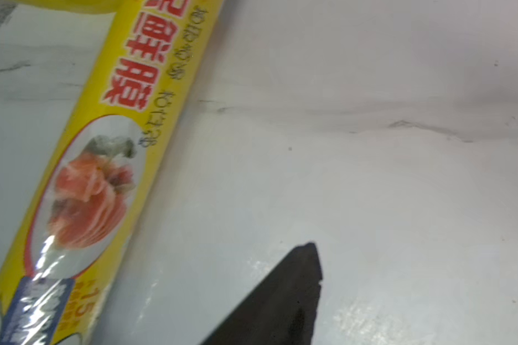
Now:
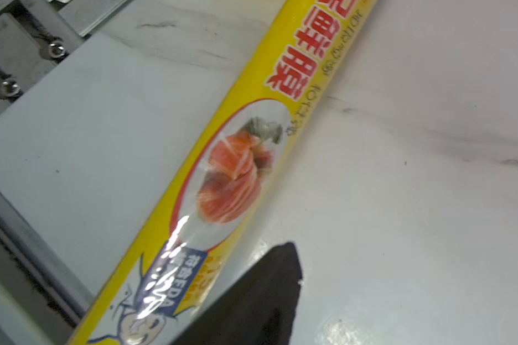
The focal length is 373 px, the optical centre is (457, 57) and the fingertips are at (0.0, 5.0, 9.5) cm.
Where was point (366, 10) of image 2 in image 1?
[213, 4]
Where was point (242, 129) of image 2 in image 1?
[84, 151]
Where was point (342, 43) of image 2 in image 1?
[188, 43]
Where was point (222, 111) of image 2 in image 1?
[64, 138]
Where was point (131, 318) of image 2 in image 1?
out of view
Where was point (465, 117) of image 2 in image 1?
[345, 90]
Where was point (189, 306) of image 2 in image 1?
[69, 334]
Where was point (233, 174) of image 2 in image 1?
[84, 197]
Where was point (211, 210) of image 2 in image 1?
[66, 237]
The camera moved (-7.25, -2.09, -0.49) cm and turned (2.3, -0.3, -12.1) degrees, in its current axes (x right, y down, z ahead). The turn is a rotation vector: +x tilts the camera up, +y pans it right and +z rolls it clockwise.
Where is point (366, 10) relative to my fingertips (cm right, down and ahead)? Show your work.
Same point in image 1: (213, 4)
Lens distortion: small
With the camera's turn undone = (213, 4) rotated by (-2.3, 0.3, 12.1) degrees = (232, -30)
Parallax in x = 232 - 366 = -134 px
Pixels from centre = 232 - 457 = -225 px
Depth = (focal length * move right - pixels from centre * move ahead) / parallax = (373 * (-7.25) - (-225) * (-0.49)) / (-134) = (-2704.25 - 110.25) / (-134) = -2814.5 / (-134) = 21.0 cm
Right of the camera = (x - centre x) * depth / focal length = (366 - 457) * 21.0 / 373 = -5.1 cm
Down from the camera = (y - centre y) * depth / focal length = (10 - 57) * 21.0 / 373 = -2.6 cm
Offset = (right, down, depth) - fingertips = (-5.1, -2.6, 21.0) - (0.0, 5.0, 9.5) = (-5.1, -7.6, 11.5) cm
Would closing now pinch that exact spot? no
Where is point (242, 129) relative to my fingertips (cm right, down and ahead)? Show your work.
Same point in image 1: (84, 151)
Lens distortion: small
With the camera's turn undone = (84, 151) rotated by (-2.3, 0.3, 12.1) degrees = (72, 86)
Parallax in x = 72 - 242 = -170 px
Pixels from centre = 72 - 457 = -385 px
Depth = (focal length * move right - pixels from centre * move ahead) / parallax = (373 * (-7.25) - (-385) * (-0.49)) / (-170) = (-2704.25 - 188.65) / (-170) = -2892.9 / (-170) = 17.0 cm
Right of the camera ~ -9.8 cm
Down from the camera ~ 3.1 cm
Offset = (right, down, depth) - fingertips = (-9.8, 3.1, 17.0) - (0.0, 5.0, 9.5) = (-9.8, -1.9, 7.5) cm
Would closing now pinch that exact spot? no
